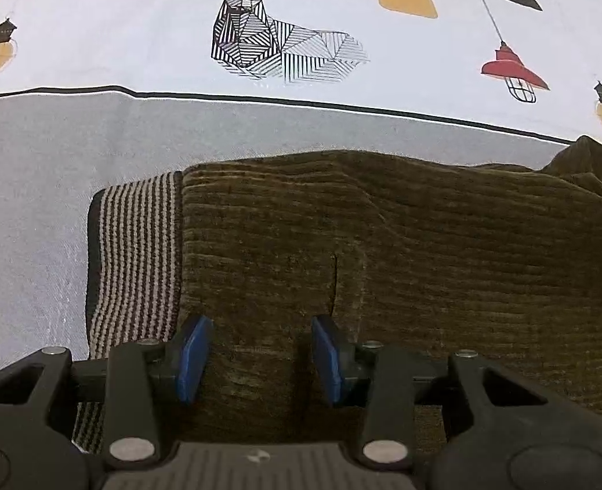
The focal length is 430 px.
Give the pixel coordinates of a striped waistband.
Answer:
(134,260)

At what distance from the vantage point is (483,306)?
19.3 cm

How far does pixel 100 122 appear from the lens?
274 millimetres

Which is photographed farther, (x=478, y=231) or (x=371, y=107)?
(x=371, y=107)

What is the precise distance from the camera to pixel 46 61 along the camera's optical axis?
0.947 ft

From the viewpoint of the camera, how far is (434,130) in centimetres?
31.2

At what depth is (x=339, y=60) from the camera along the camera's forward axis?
12.84 inches

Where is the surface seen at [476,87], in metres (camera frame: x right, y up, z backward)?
(0.156, 0.134, -0.339)

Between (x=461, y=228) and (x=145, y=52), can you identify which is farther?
(x=145, y=52)

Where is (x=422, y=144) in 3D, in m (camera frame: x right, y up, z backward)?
(0.091, 0.073, -0.305)

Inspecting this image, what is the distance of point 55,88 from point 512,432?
0.348 m

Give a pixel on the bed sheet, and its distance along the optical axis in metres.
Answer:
(100, 24), 0.311 metres

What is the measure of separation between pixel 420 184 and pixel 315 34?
0.205 metres

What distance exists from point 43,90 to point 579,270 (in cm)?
38.4

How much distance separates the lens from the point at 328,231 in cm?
18.3

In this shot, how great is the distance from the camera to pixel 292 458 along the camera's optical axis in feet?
0.204

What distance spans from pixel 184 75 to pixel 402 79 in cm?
17.4

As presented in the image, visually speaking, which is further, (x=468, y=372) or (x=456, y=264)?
(x=456, y=264)

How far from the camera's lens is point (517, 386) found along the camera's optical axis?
85 mm
